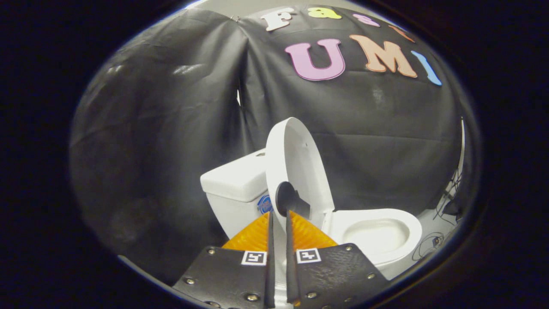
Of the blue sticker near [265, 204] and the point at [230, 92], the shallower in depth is the blue sticker near [265, 204].
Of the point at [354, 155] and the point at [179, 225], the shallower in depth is the point at [179, 225].
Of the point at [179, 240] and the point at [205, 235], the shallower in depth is the point at [179, 240].
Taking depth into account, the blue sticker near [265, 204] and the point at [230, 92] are 58.8 cm apart.
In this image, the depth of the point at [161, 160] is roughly 37.8 cm.
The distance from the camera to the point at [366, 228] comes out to 36.3 cm.
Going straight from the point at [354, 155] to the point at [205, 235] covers 81.1 cm.
